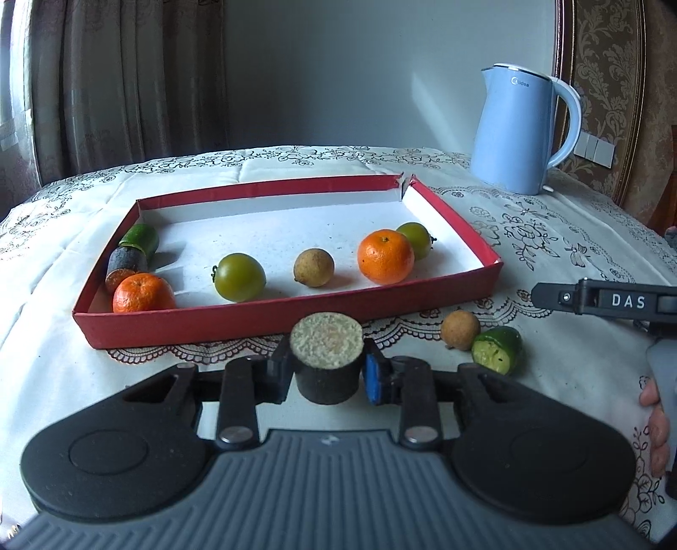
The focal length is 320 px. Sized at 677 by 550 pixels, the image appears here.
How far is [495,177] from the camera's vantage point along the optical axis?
19.30 inches

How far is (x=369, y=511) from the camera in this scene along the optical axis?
40 mm

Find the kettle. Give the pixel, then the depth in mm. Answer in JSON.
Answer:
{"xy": [518, 131], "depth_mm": 435}

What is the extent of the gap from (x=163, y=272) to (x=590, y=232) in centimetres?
57.7

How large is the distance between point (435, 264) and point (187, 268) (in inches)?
8.48

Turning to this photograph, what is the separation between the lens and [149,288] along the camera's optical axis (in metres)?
0.18

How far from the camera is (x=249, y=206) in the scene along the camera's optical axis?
330mm

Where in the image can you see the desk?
[64, 381]

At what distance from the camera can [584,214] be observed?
1.454ft

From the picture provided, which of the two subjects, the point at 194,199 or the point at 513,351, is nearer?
the point at 513,351

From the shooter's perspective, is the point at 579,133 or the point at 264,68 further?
the point at 264,68

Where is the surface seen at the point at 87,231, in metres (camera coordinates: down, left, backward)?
(-0.044, 0.295, -0.299)

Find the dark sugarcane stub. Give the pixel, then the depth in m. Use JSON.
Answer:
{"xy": [327, 364], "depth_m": 0.115}

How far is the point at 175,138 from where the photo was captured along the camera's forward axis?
3.251 feet

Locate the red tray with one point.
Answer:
(292, 317)

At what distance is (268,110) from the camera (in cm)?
111.6

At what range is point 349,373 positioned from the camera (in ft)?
0.39

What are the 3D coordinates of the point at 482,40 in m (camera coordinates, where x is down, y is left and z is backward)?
(-0.760, -0.509, -0.759)

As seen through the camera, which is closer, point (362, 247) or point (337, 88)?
point (362, 247)

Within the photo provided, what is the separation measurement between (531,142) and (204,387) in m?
0.58

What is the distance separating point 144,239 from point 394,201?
27.9 cm
